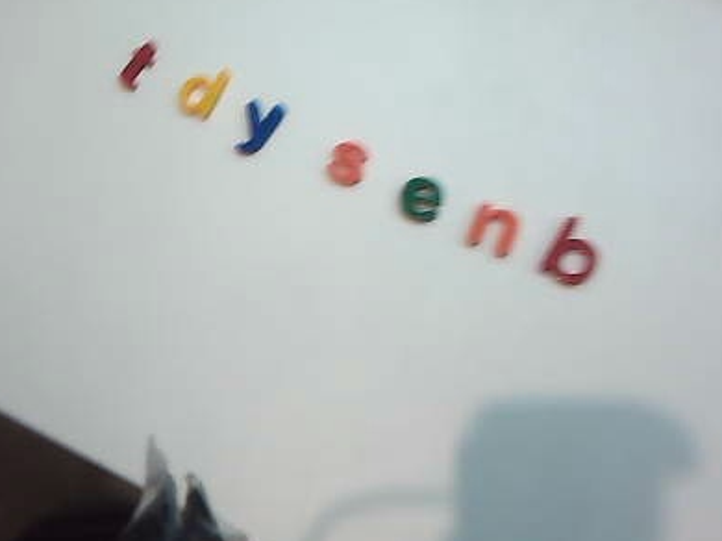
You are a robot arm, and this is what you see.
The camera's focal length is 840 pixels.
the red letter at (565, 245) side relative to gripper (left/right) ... Right
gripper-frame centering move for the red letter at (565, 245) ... Right 15.6 centimetres and down 16.5 centimetres
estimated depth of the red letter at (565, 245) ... 41.8 centimetres
